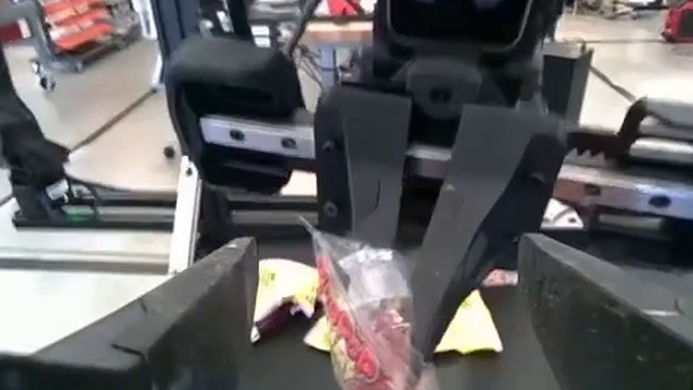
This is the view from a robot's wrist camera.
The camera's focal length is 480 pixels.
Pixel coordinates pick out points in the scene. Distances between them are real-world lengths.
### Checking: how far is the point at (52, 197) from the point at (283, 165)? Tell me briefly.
Roughly 57.2 cm.

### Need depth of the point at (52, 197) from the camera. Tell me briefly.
62.3 cm, roughly.

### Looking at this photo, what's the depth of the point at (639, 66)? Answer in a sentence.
The camera is 374.3 cm from the point at (639, 66).

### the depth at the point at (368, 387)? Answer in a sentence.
It's about 9.8 cm away.

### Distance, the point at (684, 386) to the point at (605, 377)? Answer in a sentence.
They're about 1.6 cm apart.

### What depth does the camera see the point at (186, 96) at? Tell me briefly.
Maybe 16.5 cm.

